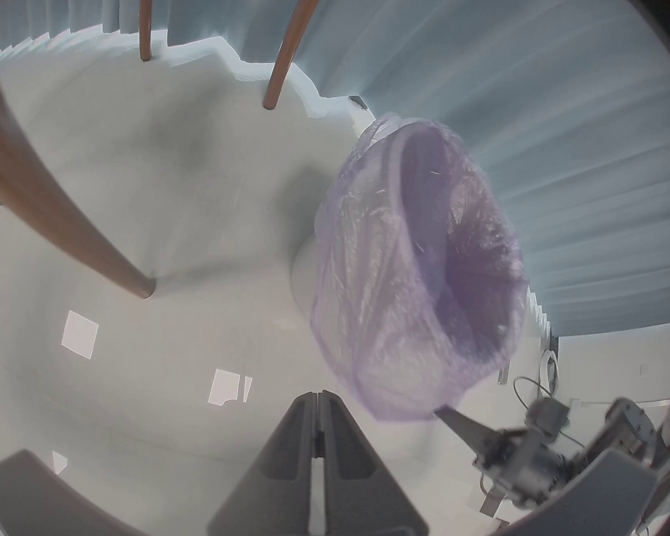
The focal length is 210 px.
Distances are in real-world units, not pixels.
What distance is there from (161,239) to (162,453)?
13.53 inches

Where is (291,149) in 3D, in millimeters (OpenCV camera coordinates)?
(-84, -244, 401)

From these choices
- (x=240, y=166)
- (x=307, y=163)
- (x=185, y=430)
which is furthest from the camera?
(x=307, y=163)

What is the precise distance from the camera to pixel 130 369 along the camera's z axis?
0.687ft

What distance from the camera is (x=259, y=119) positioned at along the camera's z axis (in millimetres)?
380

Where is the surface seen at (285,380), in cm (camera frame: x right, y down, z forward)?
(-8.1, 19.0, 32.2)

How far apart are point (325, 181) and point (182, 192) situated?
27.1cm

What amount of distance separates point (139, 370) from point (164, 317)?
9.6 centimetres

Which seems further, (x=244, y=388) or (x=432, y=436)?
(x=432, y=436)

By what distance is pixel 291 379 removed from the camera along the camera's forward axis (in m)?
0.327

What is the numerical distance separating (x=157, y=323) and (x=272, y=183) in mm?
299

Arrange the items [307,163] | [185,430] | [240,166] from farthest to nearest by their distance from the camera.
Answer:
1. [307,163]
2. [240,166]
3. [185,430]

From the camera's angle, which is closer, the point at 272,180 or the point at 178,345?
the point at 178,345

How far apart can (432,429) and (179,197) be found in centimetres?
76.1

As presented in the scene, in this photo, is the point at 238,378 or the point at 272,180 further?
the point at 272,180

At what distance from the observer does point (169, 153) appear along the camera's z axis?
0.280 meters

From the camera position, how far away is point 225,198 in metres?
0.315

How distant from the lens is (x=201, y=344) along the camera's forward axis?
26.8 centimetres

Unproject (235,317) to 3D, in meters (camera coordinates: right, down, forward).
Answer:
(-0.150, 0.074, 0.295)

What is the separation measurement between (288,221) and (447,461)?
0.794 m

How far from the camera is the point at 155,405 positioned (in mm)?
214

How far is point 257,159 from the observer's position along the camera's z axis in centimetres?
35.8

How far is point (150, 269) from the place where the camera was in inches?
9.53
